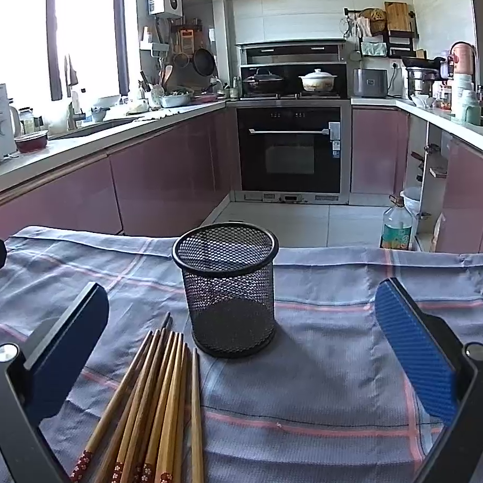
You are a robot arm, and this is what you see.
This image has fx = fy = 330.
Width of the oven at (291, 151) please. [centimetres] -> 81.9 cm.
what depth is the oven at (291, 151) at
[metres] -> 2.378 m.
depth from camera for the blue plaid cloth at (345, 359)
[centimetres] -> 25.4 cm.
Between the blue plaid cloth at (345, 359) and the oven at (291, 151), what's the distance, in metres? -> 2.194 m.
